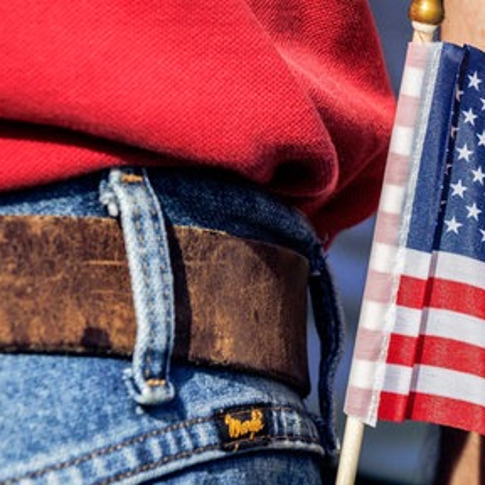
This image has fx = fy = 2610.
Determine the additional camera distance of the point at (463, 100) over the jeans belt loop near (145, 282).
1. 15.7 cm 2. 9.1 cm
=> 1
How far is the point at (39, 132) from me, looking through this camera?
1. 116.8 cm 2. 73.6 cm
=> 2
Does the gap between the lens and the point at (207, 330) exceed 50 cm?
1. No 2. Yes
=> 2
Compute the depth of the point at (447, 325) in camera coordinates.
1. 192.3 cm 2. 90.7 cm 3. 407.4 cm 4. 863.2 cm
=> 2
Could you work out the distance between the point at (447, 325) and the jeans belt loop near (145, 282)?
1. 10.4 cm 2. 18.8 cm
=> 2
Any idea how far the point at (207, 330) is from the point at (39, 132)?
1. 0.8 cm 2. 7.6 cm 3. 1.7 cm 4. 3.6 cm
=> 2
